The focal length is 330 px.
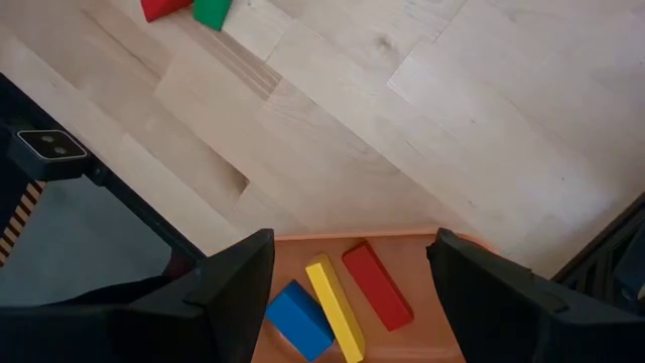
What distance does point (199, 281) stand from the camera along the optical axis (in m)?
0.066

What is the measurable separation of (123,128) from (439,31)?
0.313 m

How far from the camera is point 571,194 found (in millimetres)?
251

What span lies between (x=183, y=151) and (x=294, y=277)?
0.163 metres

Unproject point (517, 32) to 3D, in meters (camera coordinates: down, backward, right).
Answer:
(-0.115, -0.246, 0.147)

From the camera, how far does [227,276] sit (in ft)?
0.224

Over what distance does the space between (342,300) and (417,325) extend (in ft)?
0.232

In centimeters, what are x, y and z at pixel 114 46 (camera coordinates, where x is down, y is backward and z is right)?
(-13.6, -32.1, -20.9)

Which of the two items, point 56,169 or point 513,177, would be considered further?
point 56,169

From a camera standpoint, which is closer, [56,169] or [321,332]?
[321,332]

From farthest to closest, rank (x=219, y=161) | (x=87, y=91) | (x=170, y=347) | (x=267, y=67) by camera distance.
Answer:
(x=87, y=91), (x=219, y=161), (x=267, y=67), (x=170, y=347)

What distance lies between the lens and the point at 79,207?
1.401 meters

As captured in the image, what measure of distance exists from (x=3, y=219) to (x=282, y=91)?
1866 mm

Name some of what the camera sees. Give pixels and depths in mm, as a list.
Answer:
- orange tray [424, 292]: 282 mm

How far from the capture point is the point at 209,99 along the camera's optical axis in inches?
12.08

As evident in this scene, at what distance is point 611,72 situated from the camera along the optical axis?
23.6cm

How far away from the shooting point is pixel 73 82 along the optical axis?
337 mm

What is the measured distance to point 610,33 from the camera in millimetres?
233
